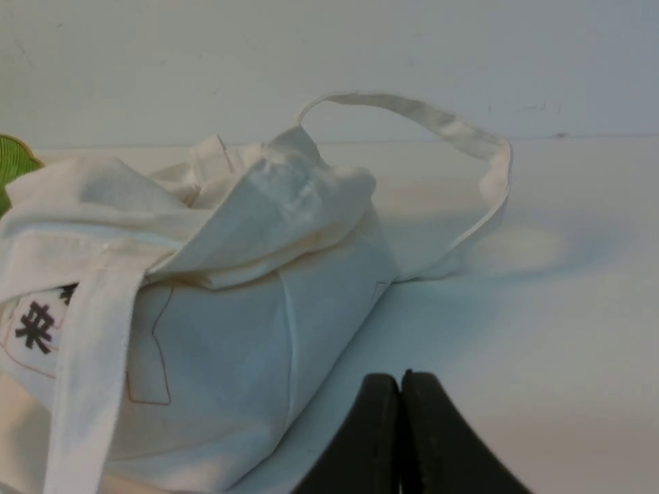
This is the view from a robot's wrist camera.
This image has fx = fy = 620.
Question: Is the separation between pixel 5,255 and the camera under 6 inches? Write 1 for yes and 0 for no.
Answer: 0

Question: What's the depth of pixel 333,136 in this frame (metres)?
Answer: about 0.592 metres

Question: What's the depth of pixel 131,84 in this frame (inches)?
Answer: about 22.1 inches

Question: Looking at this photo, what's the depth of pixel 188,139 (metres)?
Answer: about 0.599 metres

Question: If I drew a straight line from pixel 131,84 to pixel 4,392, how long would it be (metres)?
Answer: about 0.313 metres

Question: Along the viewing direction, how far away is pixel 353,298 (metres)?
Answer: about 0.332 metres

